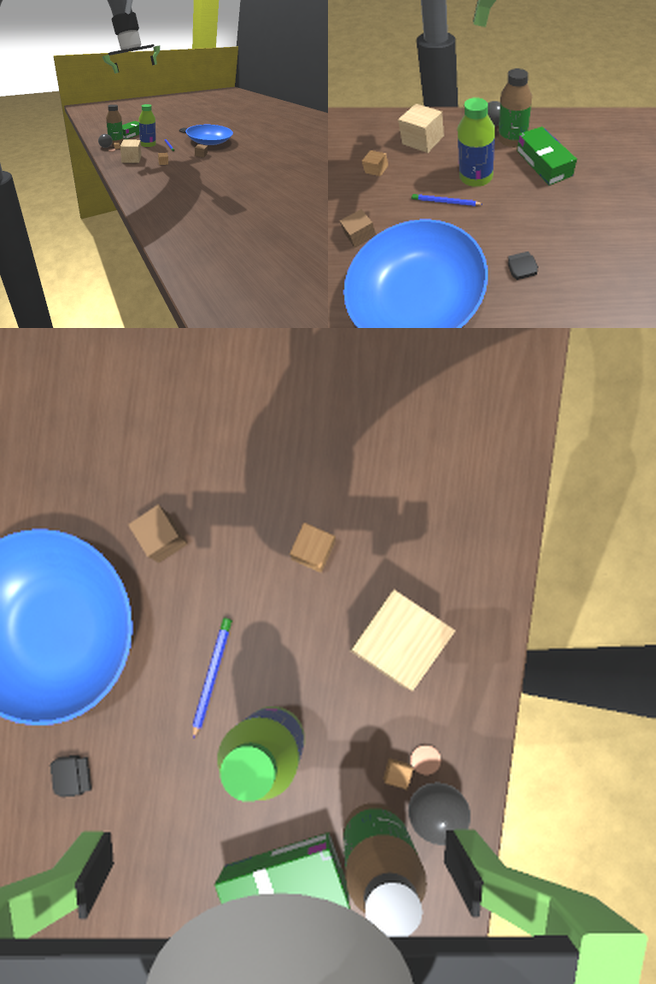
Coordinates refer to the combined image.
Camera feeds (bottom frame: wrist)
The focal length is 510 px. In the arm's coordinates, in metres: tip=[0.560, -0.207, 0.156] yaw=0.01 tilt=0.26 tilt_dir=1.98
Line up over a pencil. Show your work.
Pencil: at (211, 675)
Where the gripper would land: (308, 736)
Gap right in the picture ≈ -0.076 m
Gap up in the picture ≈ 0.048 m
Picture right, in the arm's axes = (cos(yaw), sin(yaw)) = (cos(0.01), sin(0.01)) = (1.000, 0.010)
Picture up, in the arm's axes = (-sin(yaw), cos(yaw)) = (-0.010, 1.000)
Move = gap right × picture right + gap up × picture up = -0.076 × (1.000, 0.010) + 0.048 × (-0.010, 1.000) = (-0.076, 0.047) m
New position = tip + move = (0.560, -0.207) + (-0.076, 0.047) = (0.484, -0.160) m
Length of the move = √((-0.076)² + 0.047²) = 0.089 m
Already lined up (within 0.02 m)? 0.089 ≥ 0.02, so no
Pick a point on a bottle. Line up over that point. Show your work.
Bottle: at (255, 761)
Where the gripper would land: (308, 736)
Gap right in the picture ≈ -0.024 m
Gap up in the picture ≈ 0.005 m, ignoring height (the point only appears below the landing spot because of the viewpoint)
Picture right, in the arm's axes = (cos(yaw), sin(yaw)) = (cos(0.01), sin(0.01)) = (1.000, 0.010)
Picture up, in the arm's axes = (-sin(yaw), cos(yaw)) = (-0.010, 1.000)
Move = gap right × picture right + gap up × picture up = -0.024 × (1.000, 0.010) + 0.005 × (-0.010, 1.000) = (-0.024, 0.005) m
New position = tip + move = (0.560, -0.207) + (-0.024, 0.005) = (0.536, -0.202) m
Length of the move = √((-0.024)² + 0.005²) = 0.025 m
Already lined up (within 0.02 m)? 0.025 ≥ 0.02, so no
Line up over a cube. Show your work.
Cube: at (398, 774)
Where the gripper would land: (308, 736)
Gap right in the picture ≈ 0.066 m
Gap up in the picture ≈ -0.025 m
Picture right, in the arm's axes = (cos(yaw), sin(yaw)) = (cos(0.01), sin(0.01)) = (1.000, 0.010)
Picture up, in the arm's axes = (-sin(yaw), cos(yaw)) = (-0.010, 1.000)
Move = gap right × picture right + gap up × picture up = 0.066 × (1.000, 0.010) + (-0.025) × (-0.010, 1.000) = (0.066, -0.024) m
New position = tip + move = (0.560, -0.207) + (0.066, -0.024) = (0.626, -0.231) m
Length of the move = √(0.066² + (-0.024)²) = 0.070 m
Already lined up (within 0.02 m)? 0.070 ≥ 0.02, so no
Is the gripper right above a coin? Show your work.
Coin: at (426, 759)
Where the gripper would land: (308, 736)
Gap right in the picture ≈ 0.089 m
Gap up in the picture ≈ -0.016 m
Picture right, in the arm's axes = (cos(yaw), sin(yaw)) = (cos(0.01), sin(0.01)) = (1.000, 0.010)
Picture up, in the arm's axes = (-sin(yaw), cos(yaw)) = (-0.010, 1.000)
Move = gap right × picture right + gap up × picture up = 0.089 × (1.000, 0.010) + (-0.016) × (-0.010, 1.000) = (0.089, -0.015) m
New position = tip + move = (0.560, -0.207) + (0.089, -0.015) = (0.649, -0.222) m
Length of the move = √(0.089² + (-0.015)²) = 0.090 m
Lined up (within 0.02 m)? 0.090 ≥ 0.02, so no
